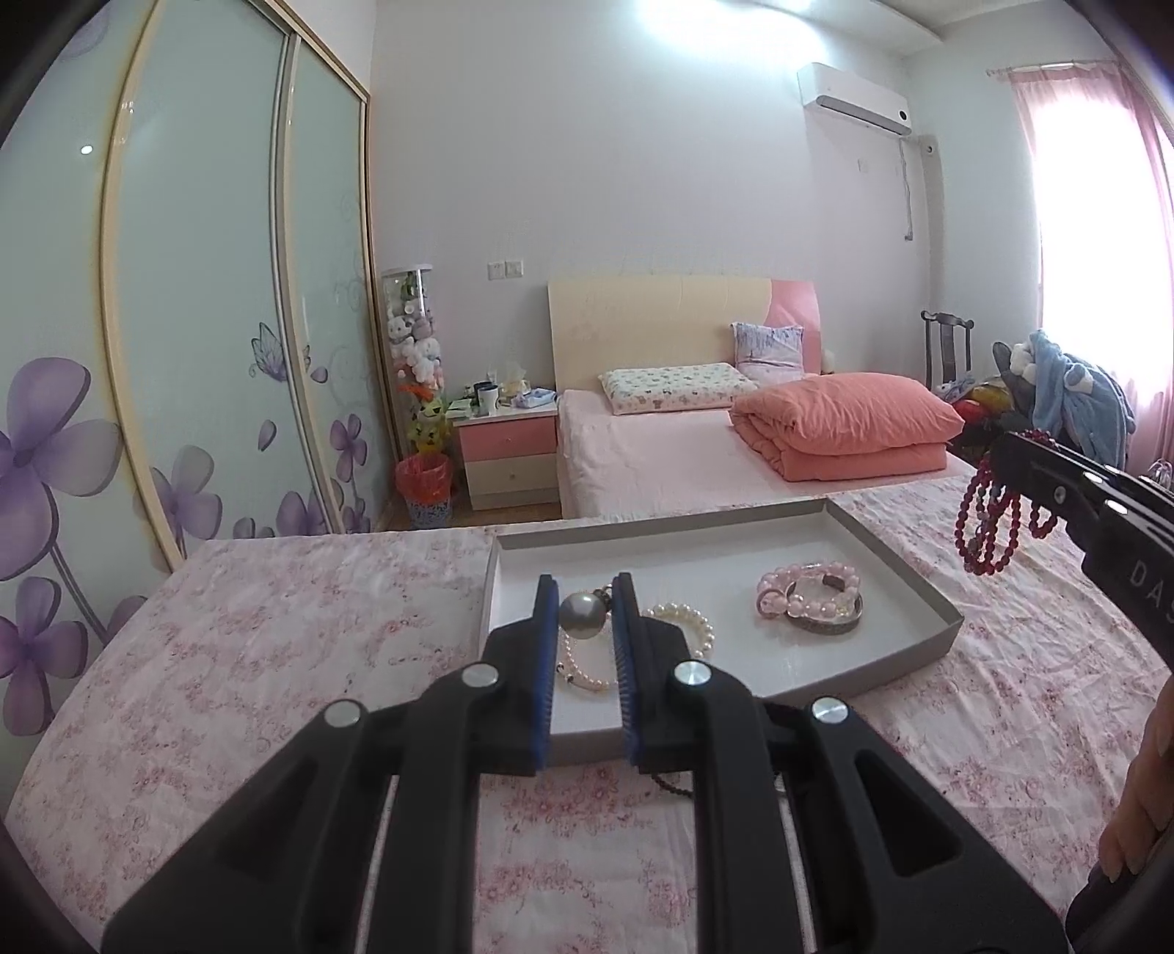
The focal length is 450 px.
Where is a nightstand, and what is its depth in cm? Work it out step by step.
Location: (511, 448)
Endpoints: (504, 408), (514, 506)
Size in pixels = √((514 - 504)² + (506 - 408)²) = 99 px
True size ≈ 46.8 cm
Depth = focal length × true size / size in pixels = 450 × 46.8 / 99 = 212.7 cm
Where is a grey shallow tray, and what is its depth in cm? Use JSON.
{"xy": [706, 561], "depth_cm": 38.6}
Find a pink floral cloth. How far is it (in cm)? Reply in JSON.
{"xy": [385, 627], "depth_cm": 32.4}
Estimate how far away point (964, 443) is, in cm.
175.4
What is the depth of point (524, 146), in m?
1.80
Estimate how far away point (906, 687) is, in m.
0.22
